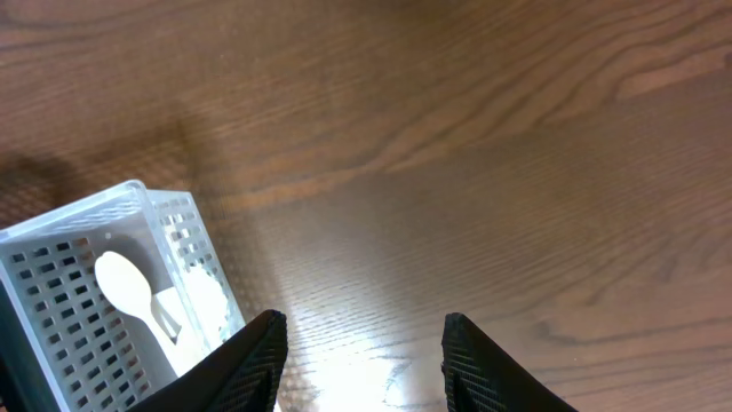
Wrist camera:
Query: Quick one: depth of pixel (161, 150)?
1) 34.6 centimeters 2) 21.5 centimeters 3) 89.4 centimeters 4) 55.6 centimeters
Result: 1) 34.6 centimeters
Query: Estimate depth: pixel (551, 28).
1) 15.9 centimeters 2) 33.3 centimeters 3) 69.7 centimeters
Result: 2) 33.3 centimeters
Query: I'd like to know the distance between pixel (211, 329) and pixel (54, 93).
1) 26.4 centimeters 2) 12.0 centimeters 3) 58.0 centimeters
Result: 1) 26.4 centimeters
